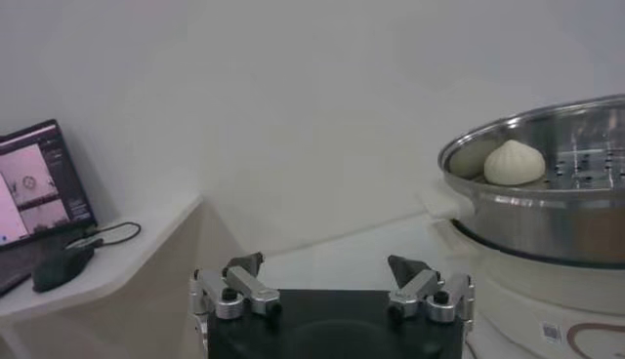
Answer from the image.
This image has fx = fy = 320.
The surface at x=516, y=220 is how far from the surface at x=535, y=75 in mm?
Roughly 493 mm
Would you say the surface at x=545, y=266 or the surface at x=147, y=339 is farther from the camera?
The surface at x=147, y=339
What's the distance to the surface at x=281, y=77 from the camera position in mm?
Roughly 681 mm
